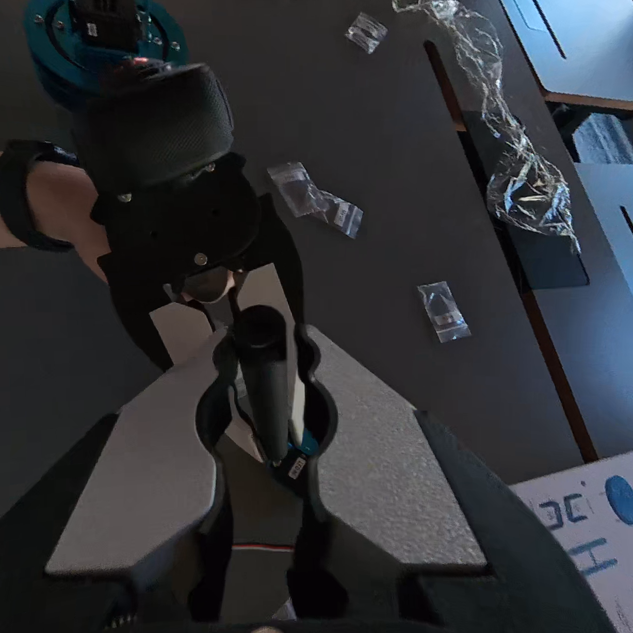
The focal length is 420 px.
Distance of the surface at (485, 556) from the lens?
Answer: Maybe 0.064 m.
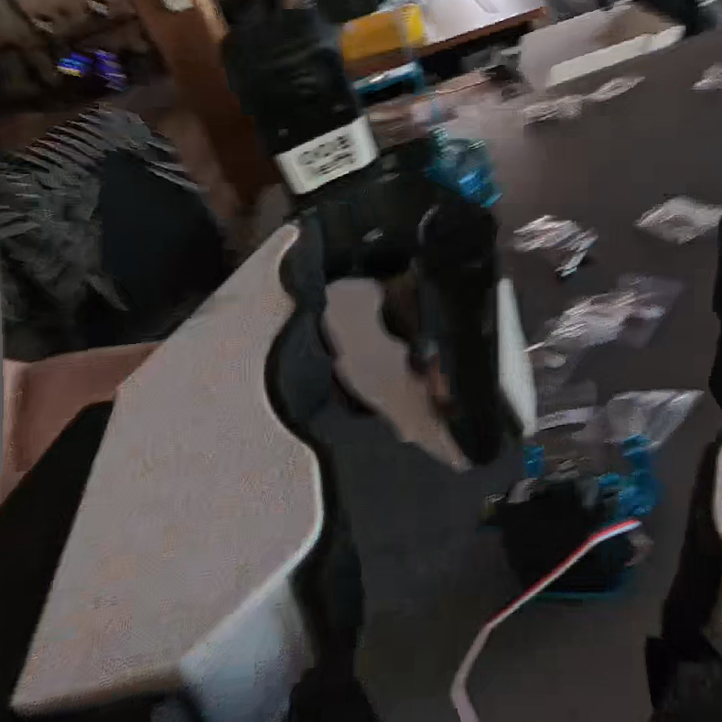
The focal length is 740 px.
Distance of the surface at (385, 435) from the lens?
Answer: Maybe 0.429 m.
